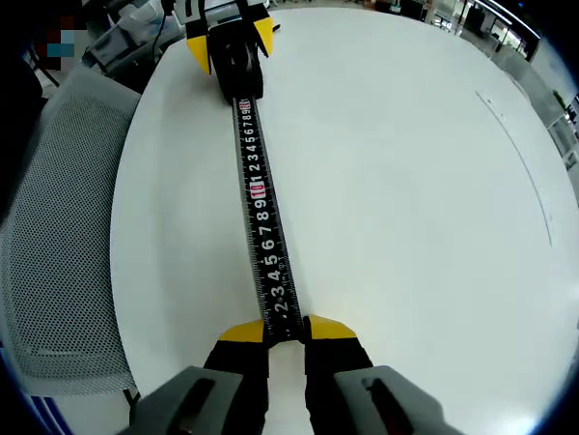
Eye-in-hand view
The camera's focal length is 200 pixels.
Operator: What's the distance from my viewpoint to the blade near (262, 217)? Roughly is fine. Don't use digits.
Robot: One hundred thirty-four millimetres
Operator: Measure how far pixel (218, 219) and the blade near (262, 217) are from each other. Roughly is fine. Don't use digits.
Robot: Forty millimetres
Operator: depth from camera for pixel (218, 219)
Roughly is fine. Don't use digits.
Robot: One hundred fifty millimetres
Operator: Pixel (149, 231) is further than pixel (294, 382) by how much? Roughly is fine. Don't use digits.
Robot: Forty-three millimetres
Operator: Estimate the camera's range to pixel (206, 219). Roughly is fine. Don't use digits.
Robot: One hundred fifty-one millimetres
Operator: Could you estimate how far pixel (179, 159) is from the camera? Roughly is fine. Don't use digits.
Robot: One hundred seventy-three millimetres
Operator: What's the 3D distance pixel (206, 219) to pixel (188, 246)? Roughly is fine. Don't use digits.
Robot: Twenty-five millimetres
